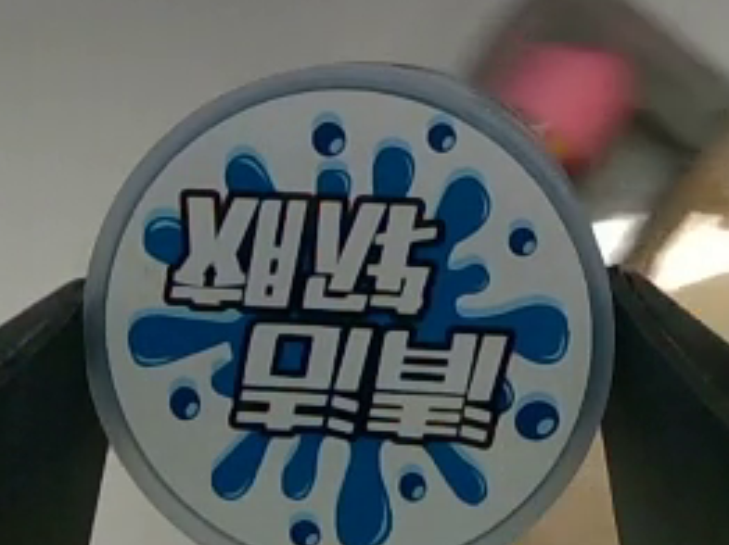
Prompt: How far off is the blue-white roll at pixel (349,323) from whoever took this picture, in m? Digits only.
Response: 0.129

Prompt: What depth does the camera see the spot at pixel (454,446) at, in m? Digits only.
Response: 0.131

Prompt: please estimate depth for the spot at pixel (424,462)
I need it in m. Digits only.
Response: 0.131

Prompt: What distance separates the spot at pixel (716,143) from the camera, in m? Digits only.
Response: 0.363

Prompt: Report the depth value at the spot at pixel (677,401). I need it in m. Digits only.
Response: 0.106

